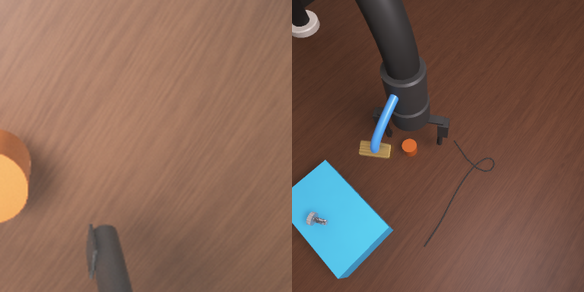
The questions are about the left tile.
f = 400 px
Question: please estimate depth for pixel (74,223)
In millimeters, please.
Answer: around 190mm

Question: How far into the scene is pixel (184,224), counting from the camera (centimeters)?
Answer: around 20.6cm

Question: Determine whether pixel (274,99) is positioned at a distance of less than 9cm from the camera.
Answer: no

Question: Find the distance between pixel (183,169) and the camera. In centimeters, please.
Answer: around 19.3cm

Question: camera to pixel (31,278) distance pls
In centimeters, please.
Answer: around 19.8cm

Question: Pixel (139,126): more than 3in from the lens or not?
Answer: yes

